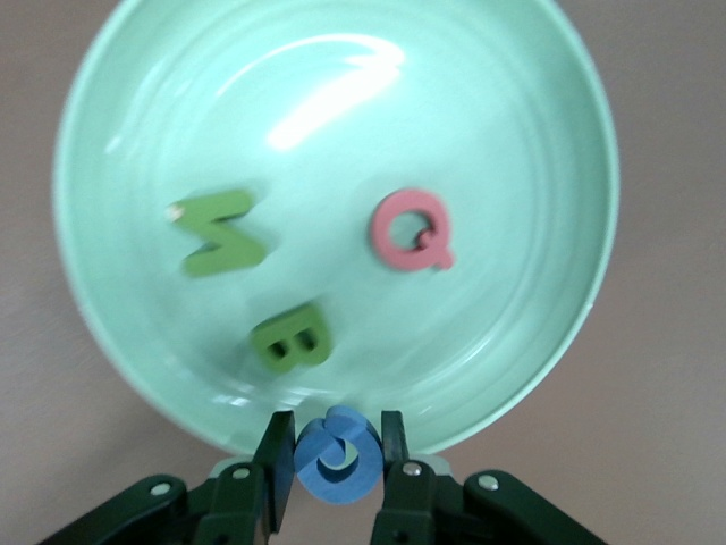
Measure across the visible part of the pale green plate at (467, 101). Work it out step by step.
Real size ≈ 19.8 cm
Edge pixels: (58, 225), (614, 225)
Size in pixels = 614 − 58 = 556 px
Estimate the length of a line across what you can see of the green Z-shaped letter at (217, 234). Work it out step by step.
Real size ≈ 2.9 cm
Edge pixels: (209, 196), (225, 271)
Size in pixels = √((225 − 209)² + (271 − 196)²) = 77 px
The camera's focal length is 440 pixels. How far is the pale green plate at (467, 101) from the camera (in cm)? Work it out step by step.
Depth = focal length × real size ÷ size in pixels = 440 × 19.8 ÷ 556 = 15.7 cm
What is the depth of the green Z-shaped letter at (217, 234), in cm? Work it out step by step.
Depth = focal length × real size ÷ size in pixels = 440 × 2.9 ÷ 77 = 16.6 cm
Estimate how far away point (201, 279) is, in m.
0.176
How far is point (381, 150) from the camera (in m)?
0.174
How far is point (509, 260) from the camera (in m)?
0.190
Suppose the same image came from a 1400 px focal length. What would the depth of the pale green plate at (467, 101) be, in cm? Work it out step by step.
Depth = focal length × real size ÷ size in pixels = 1400 × 19.8 ÷ 556 = 49.9 cm
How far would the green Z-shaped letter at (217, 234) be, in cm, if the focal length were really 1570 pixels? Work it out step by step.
Depth = focal length × real size ÷ size in pixels = 1570 × 2.9 ÷ 77 = 59.1 cm
